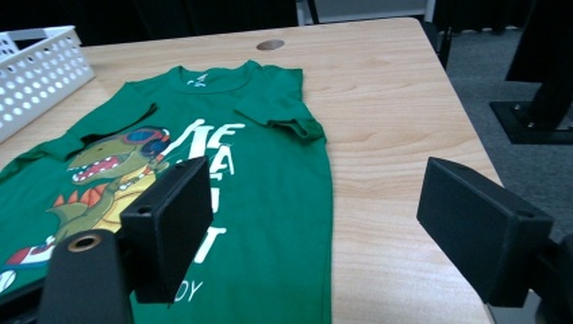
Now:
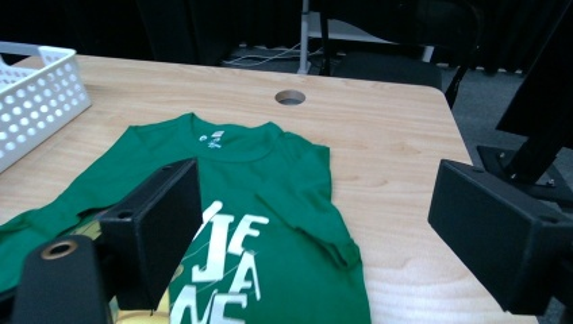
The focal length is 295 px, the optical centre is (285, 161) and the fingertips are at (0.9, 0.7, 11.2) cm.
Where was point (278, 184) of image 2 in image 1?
[254, 99]
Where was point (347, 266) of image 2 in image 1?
[308, 135]
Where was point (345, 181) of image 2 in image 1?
[316, 91]
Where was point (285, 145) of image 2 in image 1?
[262, 73]
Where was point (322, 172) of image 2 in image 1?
[293, 83]
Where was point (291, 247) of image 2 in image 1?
[263, 138]
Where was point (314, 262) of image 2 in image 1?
[282, 145]
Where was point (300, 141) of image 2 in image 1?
[275, 68]
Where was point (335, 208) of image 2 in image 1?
[302, 103]
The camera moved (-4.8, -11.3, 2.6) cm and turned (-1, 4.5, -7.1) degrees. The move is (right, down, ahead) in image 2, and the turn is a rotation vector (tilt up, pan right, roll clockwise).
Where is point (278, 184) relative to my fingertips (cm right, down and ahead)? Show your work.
Same point in image 1: (254, 99)
Lens distortion: small
With the camera's turn undone = (254, 99) rotated by (1, -4.5, 7.1) degrees = (239, 88)
Parallax in y = 88 - 184 = -96 px
Pixels from centre = 88 - 161 = -73 px
Depth = (focal length * move down - pixels from centre * move ahead) / parallax = (295 * (-11.3) - (-73) * 2.6) / (-96) = (-3333.5 - (-189.8)) / (-96) = -3143.7 / (-96) = 32.7 cm
Right of the camera = (x - centre x) * depth / focal length = (278 - 285) * 32.7 / 295 = -0.8 cm
Down from the camera = (y - centre y) * depth / focal length = (184 - 161) * 32.7 / 295 = 2.5 cm
Offset = (right, down, depth) - fingertips = (-0.8, 2.5, 32.7) - (0.9, 0.7, 11.2) = (-1.7, 1.8, 21.5) cm
Between the fingers? no
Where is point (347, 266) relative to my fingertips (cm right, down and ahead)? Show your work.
Same point in image 1: (308, 135)
Lens distortion: small
With the camera's turn undone = (308, 135) rotated by (1, -4.5, 7.1) degrees = (288, 132)
Parallax in y = 132 - 266 = -134 px
Pixels from centre = 132 - 161 = -29 px
Depth = (focal length * move down - pixels from centre * move ahead) / parallax = (295 * (-11.3) - (-29) * 2.6) / (-134) = (-3333.5 - (-75.4)) / (-134) = -3258.1 / (-134) = 24.3 cm
Right of the camera = (x - centre x) * depth / focal length = (347 - 285) * 24.3 / 295 = 5.1 cm
Down from the camera = (y - centre y) * depth / focal length = (266 - 161) * 24.3 / 295 = 8.6 cm
Offset = (right, down, depth) - fingertips = (5.1, 8.6, 24.3) - (0.9, 0.7, 11.2) = (4.2, 7.9, 13.1) cm
Between the fingers? no
